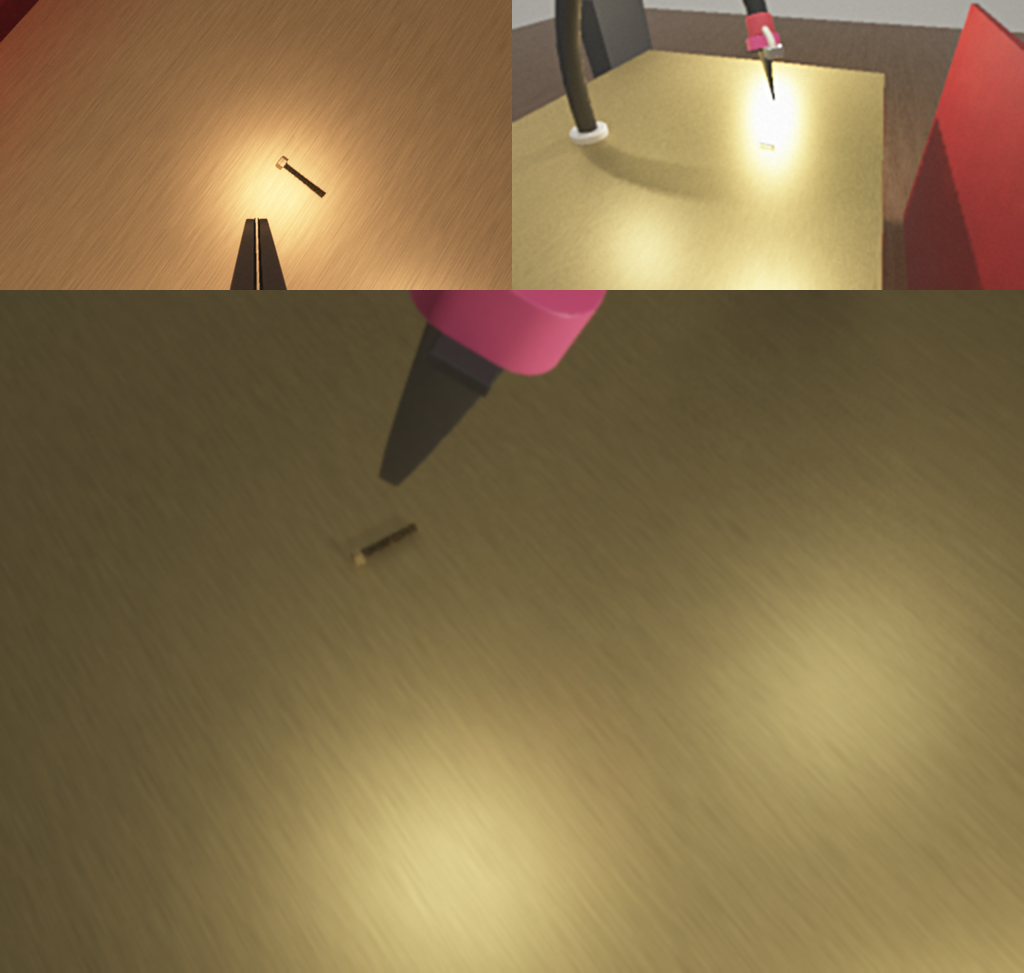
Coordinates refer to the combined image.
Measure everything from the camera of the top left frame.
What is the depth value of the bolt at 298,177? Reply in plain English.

The range from the camera to the bolt at 298,177 is 21.6 cm.

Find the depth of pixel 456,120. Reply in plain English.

Seen from the camera, pixel 456,120 lies at a depth of 22.3 cm.

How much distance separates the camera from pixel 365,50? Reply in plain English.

Measured from the camera, pixel 365,50 is 23.8 cm away.

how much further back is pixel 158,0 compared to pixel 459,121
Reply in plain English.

Relative to pixel 459,121, pixel 158,0 is further back by 3.4 cm.

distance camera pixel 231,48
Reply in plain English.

Seen from the camera, pixel 231,48 lies at a depth of 24.5 cm.

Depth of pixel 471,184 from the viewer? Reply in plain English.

Seen from the camera, pixel 471,184 lies at a depth of 21.4 cm.

